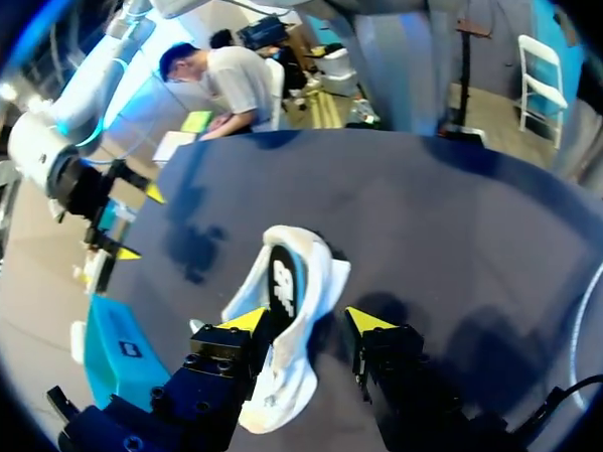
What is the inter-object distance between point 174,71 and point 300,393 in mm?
1201

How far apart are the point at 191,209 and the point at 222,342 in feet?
1.70

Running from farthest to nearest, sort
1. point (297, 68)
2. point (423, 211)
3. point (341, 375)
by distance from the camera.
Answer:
point (297, 68)
point (423, 211)
point (341, 375)

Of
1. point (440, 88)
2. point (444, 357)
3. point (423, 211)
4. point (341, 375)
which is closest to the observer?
point (444, 357)

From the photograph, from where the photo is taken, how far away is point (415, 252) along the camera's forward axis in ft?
0.84

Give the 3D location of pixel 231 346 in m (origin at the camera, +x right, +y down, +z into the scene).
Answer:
(-0.029, 0.049, 0.073)

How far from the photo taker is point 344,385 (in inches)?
8.45

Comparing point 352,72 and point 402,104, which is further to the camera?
point 352,72

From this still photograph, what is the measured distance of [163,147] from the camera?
1088 mm

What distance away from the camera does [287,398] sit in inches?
7.51

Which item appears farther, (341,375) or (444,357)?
(341,375)

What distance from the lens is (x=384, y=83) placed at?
0.52 metres

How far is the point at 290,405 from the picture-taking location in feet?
0.64

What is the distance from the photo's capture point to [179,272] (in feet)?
1.41

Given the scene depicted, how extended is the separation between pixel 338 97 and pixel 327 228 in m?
1.97

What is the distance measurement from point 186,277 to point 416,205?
46.6cm

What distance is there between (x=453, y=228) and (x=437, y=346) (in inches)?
6.41

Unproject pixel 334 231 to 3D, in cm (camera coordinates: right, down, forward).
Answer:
(5.0, 0.8, 32.1)

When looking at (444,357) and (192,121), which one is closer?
(444,357)

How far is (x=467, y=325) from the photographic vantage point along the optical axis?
0.603 feet

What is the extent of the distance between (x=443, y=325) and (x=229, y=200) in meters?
0.46

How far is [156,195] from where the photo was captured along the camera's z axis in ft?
0.84

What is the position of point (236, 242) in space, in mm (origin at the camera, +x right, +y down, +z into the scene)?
(-125, 31, 394)
